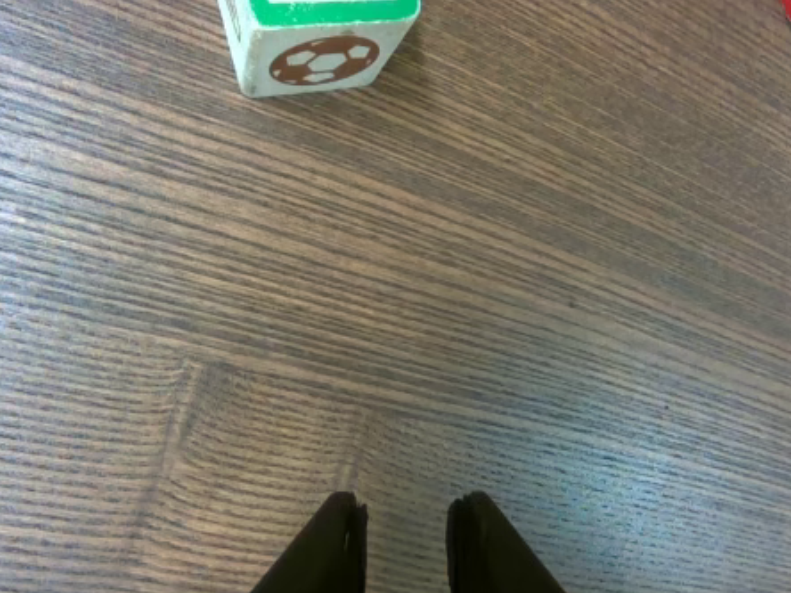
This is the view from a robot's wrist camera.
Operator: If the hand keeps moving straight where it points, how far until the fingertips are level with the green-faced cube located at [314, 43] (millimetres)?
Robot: 44 millimetres.
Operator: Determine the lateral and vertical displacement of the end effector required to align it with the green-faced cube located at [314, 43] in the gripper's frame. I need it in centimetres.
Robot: 1.7 centimetres to the left; 7.1 centimetres up.
